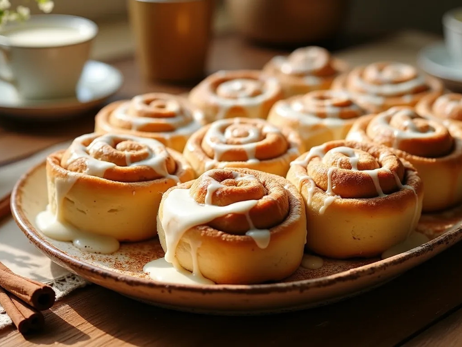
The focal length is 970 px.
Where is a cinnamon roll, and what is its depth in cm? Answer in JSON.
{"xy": [109, 188], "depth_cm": 64.6}
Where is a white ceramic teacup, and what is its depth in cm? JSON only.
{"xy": [39, 54], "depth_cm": 85.9}
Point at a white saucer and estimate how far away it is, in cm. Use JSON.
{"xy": [50, 109], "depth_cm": 86.5}
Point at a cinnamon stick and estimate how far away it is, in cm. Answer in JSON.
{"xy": [18, 285], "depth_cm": 60.1}
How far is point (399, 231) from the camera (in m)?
0.651
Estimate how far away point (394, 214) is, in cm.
64.1
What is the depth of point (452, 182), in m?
0.714
